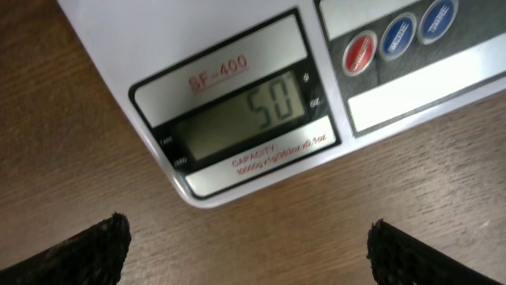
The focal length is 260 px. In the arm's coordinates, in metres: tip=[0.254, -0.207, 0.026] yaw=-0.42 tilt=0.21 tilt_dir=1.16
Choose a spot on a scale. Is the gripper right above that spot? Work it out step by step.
Scale: pixel (183, 47)
Spot straight below the gripper: (251, 192)
Error right in the image ≈ -0.025 m
Error up in the image ≈ 0.066 m
Image right, in the arm's axes = (cos(yaw), sin(yaw)) = (cos(-0.42), sin(-0.42)) = (0.913, -0.408)
Image up, in the arm's axes = (-sin(yaw), cos(yaw)) = (0.408, 0.913)
Move = error right × image right + error up × image up = -0.025 × (0.913, -0.408) + 0.066 × (0.408, 0.913) = (0.004, 0.070) m
New position = tip + move = (0.254, -0.207) + (0.004, 0.070) = (0.258, -0.137) m
Length of the move = √(0.004² + 0.070²) = 0.070 m
Lined up (within 0.02 m)? 0.070 ≥ 0.02, so no
